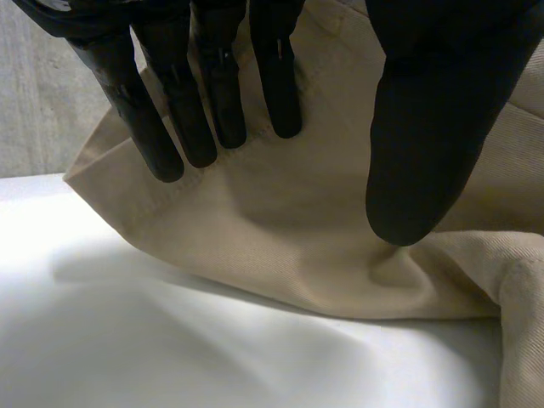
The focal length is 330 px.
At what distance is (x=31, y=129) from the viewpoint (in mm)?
447

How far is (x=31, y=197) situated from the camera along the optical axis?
37.4 centimetres

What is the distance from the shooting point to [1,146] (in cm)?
42.8

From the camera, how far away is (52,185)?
42.0 cm

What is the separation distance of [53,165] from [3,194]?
0.110m

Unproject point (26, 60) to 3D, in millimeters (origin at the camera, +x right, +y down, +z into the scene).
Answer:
(-320, -190, 430)

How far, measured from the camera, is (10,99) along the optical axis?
42.5 cm

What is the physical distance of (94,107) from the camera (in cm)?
50.0

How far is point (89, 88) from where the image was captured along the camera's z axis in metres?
0.489

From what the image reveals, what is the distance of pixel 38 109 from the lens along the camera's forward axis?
0.449m

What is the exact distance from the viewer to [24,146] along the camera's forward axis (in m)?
0.445

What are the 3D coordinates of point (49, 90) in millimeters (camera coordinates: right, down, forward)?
(-306, -160, 454)

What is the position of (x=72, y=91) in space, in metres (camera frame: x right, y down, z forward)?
(-0.287, -0.166, 0.474)

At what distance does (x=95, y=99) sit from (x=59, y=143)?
8.4 cm
